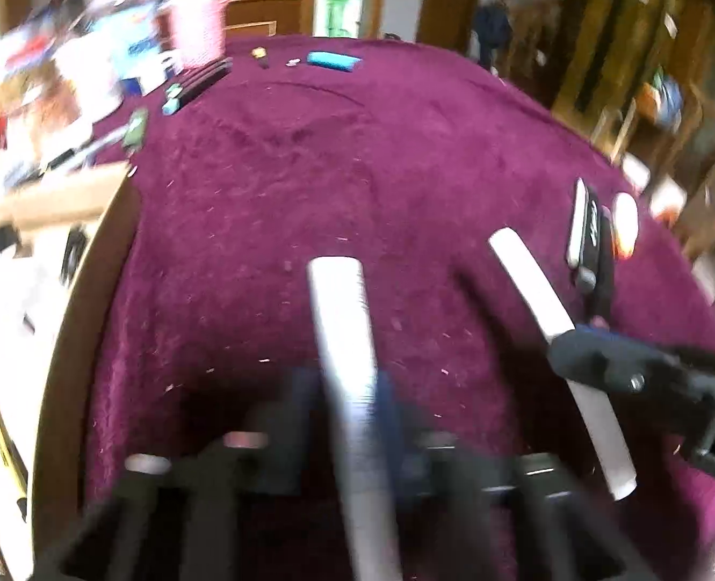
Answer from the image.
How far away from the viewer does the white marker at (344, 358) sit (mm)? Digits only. 122
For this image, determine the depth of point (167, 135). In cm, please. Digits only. 23.8
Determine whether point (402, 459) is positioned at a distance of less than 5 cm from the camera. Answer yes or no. no
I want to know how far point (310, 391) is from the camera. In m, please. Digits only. 0.104
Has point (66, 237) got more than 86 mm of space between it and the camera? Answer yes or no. yes
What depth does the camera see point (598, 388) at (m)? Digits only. 0.089
